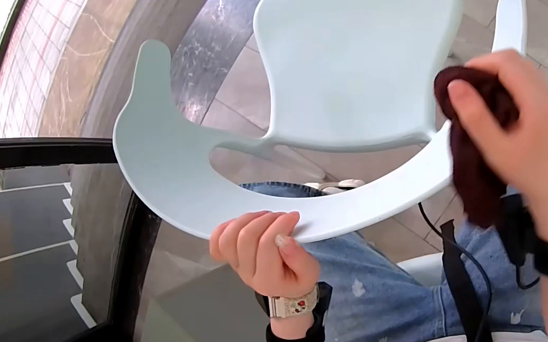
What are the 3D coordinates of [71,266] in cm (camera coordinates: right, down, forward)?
(-179.6, 66.0, 231.0)

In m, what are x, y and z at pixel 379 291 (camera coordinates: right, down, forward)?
(0.142, 0.166, 0.409)

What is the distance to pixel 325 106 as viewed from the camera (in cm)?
53.9

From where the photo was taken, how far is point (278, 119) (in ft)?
1.94

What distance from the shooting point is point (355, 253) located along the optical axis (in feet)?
1.54

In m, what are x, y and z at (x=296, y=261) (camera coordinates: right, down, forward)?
(0.015, 0.065, 0.230)

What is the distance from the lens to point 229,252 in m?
0.24

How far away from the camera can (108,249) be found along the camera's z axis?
5.233 ft

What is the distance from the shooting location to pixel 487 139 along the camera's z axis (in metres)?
0.17

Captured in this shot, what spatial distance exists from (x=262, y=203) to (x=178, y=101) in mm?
1085

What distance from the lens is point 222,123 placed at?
1205 millimetres

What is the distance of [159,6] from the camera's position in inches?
73.11

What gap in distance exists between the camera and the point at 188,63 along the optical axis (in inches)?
51.06
